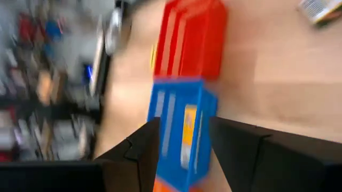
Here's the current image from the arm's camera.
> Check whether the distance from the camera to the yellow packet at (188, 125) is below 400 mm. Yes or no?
Yes.
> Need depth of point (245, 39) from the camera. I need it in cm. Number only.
25.5
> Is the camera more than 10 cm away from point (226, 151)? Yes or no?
No.
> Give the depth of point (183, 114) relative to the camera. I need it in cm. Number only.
31.8
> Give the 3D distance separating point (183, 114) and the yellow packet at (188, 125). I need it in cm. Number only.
4.2
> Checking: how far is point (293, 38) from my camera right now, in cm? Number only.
20.9
